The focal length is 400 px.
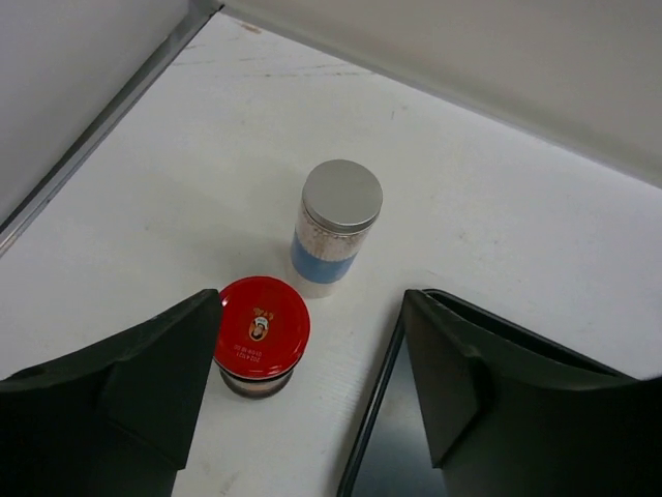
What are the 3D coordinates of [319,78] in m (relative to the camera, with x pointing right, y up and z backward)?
(-0.006, 0.241, -0.550)

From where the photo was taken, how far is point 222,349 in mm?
242

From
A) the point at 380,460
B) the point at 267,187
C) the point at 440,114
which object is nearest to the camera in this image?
the point at 380,460

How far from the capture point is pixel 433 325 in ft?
0.362

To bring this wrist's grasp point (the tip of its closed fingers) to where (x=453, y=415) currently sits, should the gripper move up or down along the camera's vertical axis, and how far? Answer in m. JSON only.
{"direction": "down", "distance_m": 0.021}

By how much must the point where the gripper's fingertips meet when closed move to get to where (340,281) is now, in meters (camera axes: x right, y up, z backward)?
(0.022, -0.009, -0.240)

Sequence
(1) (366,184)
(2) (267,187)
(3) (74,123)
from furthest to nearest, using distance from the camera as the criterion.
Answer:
(3) (74,123)
(2) (267,187)
(1) (366,184)

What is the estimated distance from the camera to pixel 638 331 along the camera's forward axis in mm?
451

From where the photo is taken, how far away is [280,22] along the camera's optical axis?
23.45 inches

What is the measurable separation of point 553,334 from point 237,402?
0.337 metres

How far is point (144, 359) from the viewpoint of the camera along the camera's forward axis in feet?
0.298

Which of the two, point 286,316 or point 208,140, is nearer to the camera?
point 286,316

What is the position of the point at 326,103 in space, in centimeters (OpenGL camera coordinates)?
(0.4, 19.9, -53.1)

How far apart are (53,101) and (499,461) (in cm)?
55.7

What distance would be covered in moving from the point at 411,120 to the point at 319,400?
0.377 m

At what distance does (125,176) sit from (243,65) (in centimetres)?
22.5

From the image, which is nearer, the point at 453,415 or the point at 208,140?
the point at 453,415

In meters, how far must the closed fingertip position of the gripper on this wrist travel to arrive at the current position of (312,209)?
0.140

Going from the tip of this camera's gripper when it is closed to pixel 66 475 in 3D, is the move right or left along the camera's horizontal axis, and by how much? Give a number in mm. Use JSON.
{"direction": "left", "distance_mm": 39}

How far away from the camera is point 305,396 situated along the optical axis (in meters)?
0.367

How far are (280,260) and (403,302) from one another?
0.133 meters

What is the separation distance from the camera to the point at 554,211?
50.9 centimetres

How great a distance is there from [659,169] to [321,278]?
54.7cm

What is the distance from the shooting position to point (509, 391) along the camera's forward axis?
0.065 m

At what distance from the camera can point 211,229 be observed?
425 millimetres

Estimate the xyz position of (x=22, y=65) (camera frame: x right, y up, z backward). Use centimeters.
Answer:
(-30.4, 19.0, -40.3)

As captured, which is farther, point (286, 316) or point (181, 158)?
point (181, 158)
